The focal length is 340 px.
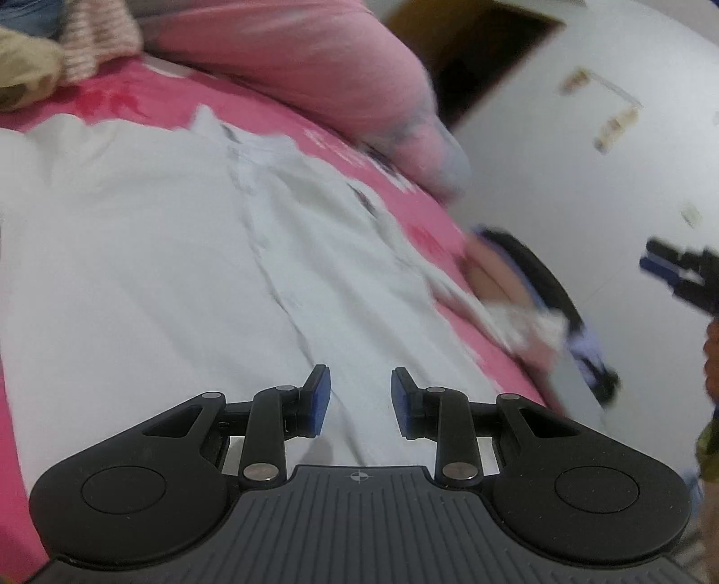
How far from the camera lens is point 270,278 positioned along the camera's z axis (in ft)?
0.804

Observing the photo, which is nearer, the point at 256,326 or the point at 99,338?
the point at 99,338

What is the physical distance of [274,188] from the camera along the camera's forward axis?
33.9cm

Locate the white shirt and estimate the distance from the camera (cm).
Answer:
[157, 252], 18.2 cm

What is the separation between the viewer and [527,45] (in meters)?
1.604

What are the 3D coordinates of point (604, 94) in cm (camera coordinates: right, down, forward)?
(133.4, -110.5, 123.5)

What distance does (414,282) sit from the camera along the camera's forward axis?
15.09 inches

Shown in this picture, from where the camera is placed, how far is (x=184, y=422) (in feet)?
0.258

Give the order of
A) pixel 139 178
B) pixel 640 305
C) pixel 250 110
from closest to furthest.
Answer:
pixel 139 178 < pixel 250 110 < pixel 640 305

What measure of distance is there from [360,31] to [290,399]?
0.649 m

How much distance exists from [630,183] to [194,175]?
1.744 metres

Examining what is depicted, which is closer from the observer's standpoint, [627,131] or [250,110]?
[250,110]

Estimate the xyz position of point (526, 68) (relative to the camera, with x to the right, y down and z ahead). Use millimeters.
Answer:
(1057, -1458, 1608)

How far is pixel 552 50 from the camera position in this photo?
146.3cm

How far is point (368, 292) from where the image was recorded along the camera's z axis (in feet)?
1.062

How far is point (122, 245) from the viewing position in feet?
0.534

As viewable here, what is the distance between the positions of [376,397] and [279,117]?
20.81 inches

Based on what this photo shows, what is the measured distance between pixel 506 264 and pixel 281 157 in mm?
455
